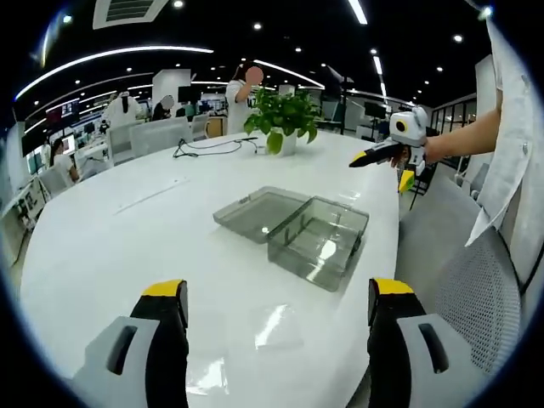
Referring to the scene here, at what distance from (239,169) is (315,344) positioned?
0.55 meters

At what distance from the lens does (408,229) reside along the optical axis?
0.31 metres

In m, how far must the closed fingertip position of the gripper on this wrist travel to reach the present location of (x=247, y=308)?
0.10

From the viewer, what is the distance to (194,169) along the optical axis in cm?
59.1

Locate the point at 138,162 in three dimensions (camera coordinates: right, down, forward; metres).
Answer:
(-0.703, -0.205, 0.701)

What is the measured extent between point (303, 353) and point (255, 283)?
11.2 centimetres

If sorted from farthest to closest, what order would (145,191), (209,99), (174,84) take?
(209,99), (174,84), (145,191)

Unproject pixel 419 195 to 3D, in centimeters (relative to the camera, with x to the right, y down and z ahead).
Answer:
(235.2, -12.8, 223.2)

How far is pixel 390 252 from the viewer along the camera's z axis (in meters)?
0.27

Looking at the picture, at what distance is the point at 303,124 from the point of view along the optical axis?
0.68m

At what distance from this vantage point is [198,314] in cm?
16.9

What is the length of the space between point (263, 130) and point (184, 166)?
1.141 ft

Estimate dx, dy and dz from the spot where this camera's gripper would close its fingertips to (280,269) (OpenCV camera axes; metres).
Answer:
(0.004, 0.036, 0.129)

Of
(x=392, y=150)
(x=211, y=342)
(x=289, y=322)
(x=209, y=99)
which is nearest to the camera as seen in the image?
(x=211, y=342)

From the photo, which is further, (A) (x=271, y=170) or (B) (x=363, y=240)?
(A) (x=271, y=170)

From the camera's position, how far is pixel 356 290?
209 mm

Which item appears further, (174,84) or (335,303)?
(174,84)

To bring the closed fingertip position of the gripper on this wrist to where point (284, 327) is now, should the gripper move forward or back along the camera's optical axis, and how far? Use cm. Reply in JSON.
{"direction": "forward", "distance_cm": 5.1}

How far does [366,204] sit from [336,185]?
12.1 cm

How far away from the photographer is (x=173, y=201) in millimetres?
395

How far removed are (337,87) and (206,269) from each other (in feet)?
7.78

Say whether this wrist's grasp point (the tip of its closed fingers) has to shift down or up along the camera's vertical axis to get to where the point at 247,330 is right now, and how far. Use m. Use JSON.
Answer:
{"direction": "down", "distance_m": 0.083}

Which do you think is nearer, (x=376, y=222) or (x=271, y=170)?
(x=376, y=222)

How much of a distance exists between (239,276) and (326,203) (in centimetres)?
20.8

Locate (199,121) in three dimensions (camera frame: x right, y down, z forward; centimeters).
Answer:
(-122.3, -131.0, 247.3)

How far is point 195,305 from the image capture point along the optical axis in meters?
0.18

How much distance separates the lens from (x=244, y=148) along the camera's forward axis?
883 mm
